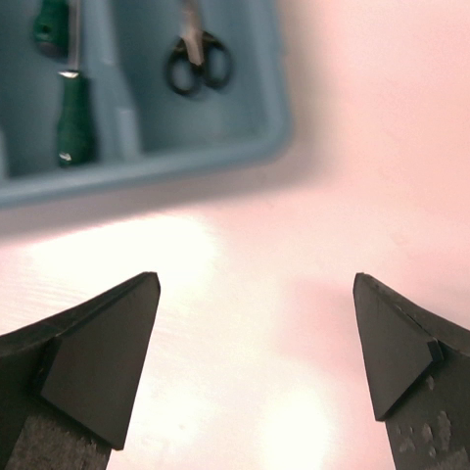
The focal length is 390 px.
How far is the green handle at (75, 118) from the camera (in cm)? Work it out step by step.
Real span ≈ 2.7 cm
Opposite edges: (60, 118), (92, 118)
Span in pixels = 92 − 60 = 32 px
Depth = focal length × real span ÷ span in pixels = 390 × 2.7 ÷ 32 = 32.9 cm
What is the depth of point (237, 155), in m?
0.284
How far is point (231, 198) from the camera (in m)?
0.374
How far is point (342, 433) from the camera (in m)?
0.360
